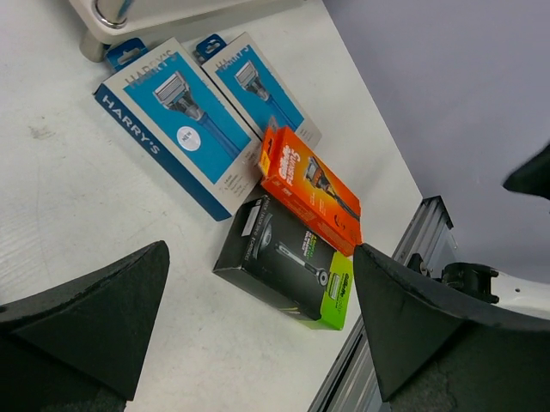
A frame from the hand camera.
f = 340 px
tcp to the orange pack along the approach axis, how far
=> 8.2 in
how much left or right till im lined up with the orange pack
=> 1.3 in to the right
